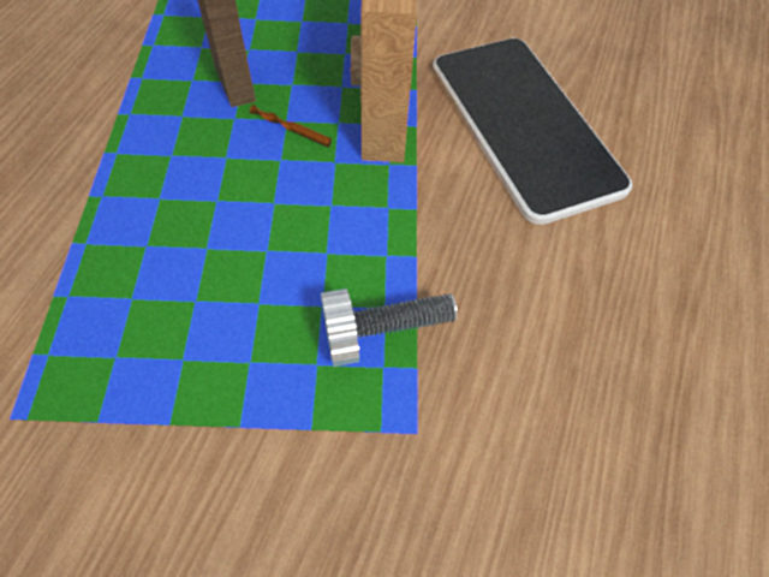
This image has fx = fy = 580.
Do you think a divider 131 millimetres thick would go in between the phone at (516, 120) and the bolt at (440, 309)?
No
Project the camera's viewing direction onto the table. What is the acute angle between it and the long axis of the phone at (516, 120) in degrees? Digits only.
25
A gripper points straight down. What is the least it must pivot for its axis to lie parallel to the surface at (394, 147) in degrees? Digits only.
0
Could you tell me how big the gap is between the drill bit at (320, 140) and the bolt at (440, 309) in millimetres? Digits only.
122
